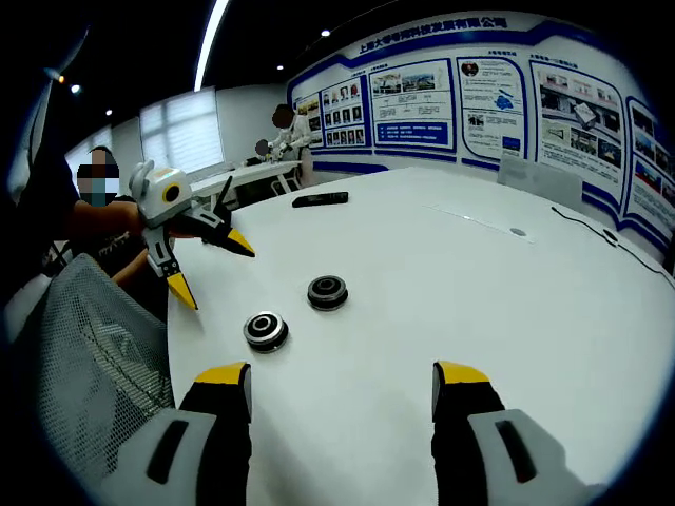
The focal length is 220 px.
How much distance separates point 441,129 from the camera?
6.065 ft

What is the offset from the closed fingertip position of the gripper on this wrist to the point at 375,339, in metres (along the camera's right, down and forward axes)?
(0.028, 0.011, 0.071)

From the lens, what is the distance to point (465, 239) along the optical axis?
35.1 cm

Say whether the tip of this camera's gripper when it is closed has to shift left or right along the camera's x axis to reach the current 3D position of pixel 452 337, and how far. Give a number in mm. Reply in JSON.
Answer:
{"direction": "right", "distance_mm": 101}

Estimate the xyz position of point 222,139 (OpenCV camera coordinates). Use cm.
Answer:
(-222.2, -225.3, 326.5)

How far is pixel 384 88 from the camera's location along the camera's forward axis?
2.053 metres

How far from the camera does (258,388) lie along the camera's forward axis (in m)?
0.157

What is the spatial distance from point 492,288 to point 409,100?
2.545m

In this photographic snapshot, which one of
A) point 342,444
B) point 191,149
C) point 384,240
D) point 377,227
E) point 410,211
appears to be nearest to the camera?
point 342,444

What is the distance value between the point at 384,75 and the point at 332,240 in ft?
8.974

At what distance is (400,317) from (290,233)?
292 millimetres

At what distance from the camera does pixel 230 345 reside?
19.9 cm

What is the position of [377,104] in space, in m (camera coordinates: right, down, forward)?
(0.437, -1.944, 2.264)

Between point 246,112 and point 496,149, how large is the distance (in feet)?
13.663

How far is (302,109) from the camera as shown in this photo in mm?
3360

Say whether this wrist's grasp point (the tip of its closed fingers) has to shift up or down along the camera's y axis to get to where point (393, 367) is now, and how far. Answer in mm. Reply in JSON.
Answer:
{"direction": "down", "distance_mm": 27}

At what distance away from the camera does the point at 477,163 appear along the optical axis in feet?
5.730

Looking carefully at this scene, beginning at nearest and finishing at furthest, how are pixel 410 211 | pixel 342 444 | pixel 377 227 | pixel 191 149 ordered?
pixel 342 444
pixel 377 227
pixel 410 211
pixel 191 149

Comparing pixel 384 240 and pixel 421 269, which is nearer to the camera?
pixel 421 269

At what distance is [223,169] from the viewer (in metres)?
3.445

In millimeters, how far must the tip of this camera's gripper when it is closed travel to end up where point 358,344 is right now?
72

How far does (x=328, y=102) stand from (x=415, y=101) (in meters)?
1.559

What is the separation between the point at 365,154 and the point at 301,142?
1047 millimetres

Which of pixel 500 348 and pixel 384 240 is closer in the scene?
pixel 500 348

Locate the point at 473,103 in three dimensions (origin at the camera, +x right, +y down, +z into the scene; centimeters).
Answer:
(123.0, -147.6, 143.4)

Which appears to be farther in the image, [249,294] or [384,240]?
[384,240]

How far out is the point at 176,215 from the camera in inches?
9.32
